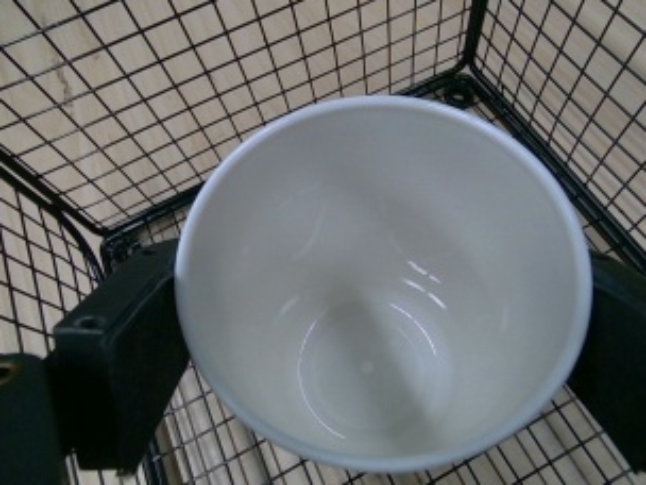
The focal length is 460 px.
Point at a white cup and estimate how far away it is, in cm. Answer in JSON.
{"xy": [381, 266], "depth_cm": 12.1}
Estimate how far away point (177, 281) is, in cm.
7.4
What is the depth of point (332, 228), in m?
0.107
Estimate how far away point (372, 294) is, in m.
0.129
